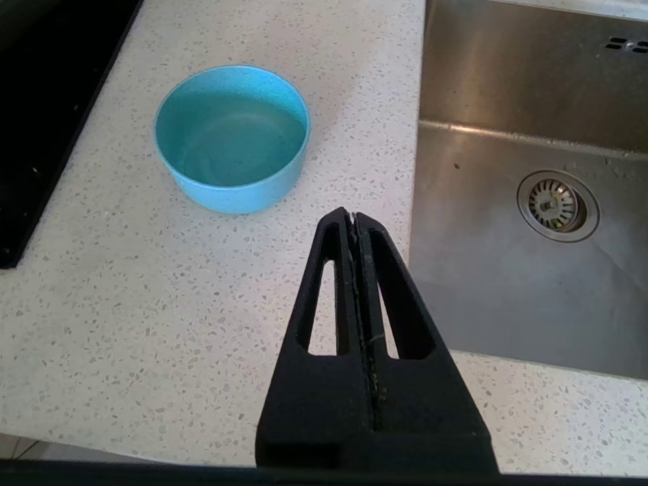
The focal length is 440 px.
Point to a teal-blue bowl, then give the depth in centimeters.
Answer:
(231, 138), 37.8 centimeters

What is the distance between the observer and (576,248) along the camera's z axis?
517mm

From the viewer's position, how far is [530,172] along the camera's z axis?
564 mm

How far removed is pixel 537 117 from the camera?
55.5cm

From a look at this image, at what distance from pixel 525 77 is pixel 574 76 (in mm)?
52

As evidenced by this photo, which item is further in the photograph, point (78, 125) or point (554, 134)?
point (554, 134)

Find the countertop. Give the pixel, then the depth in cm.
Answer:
(79, 324), 31.7 cm

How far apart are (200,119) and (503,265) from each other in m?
0.362

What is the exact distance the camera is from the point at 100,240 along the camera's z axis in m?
0.345

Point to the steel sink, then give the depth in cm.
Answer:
[558, 203], 54.6 cm

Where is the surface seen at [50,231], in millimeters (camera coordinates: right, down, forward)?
(-224, -9, 347)

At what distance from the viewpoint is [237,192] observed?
312 millimetres

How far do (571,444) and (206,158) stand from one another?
0.347 meters

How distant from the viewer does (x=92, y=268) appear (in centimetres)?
33.5

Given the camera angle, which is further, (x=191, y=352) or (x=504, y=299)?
(x=504, y=299)

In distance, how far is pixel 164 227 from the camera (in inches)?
13.89

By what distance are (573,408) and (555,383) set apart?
1.9cm

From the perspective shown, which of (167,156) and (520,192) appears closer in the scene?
(167,156)

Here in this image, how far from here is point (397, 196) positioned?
37.6 cm

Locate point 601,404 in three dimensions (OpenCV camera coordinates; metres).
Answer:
(0.194, 0.113, 0.307)
